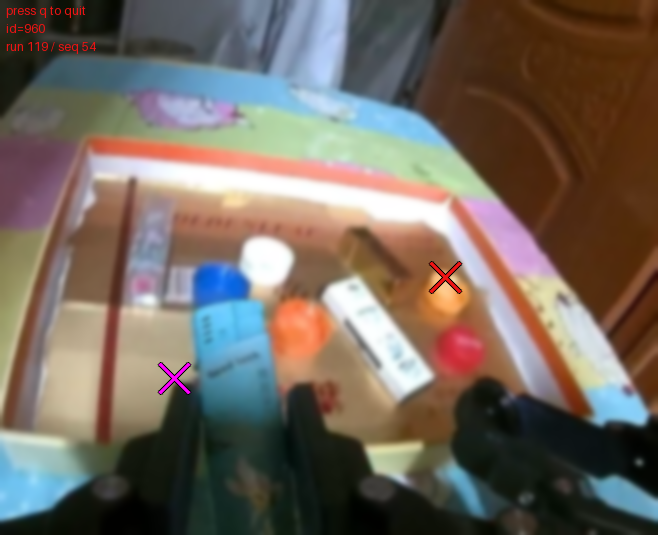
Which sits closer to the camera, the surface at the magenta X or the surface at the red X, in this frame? It looks like the surface at the magenta X is nearer.
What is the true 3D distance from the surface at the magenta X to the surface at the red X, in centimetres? It comes to 19.4 cm.
